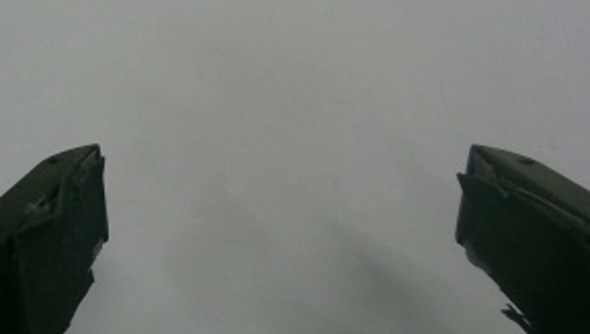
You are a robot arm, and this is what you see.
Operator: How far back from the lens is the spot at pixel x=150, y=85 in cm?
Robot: about 15.0 centimeters
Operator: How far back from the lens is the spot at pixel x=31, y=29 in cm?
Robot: about 15.5 centimeters
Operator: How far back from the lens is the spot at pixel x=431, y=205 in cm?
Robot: about 14.2 centimeters
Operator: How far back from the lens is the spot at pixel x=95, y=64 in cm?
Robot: about 15.1 centimeters
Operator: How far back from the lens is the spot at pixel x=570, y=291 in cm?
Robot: about 7.1 centimeters
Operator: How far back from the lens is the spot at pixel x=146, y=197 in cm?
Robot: about 13.0 centimeters
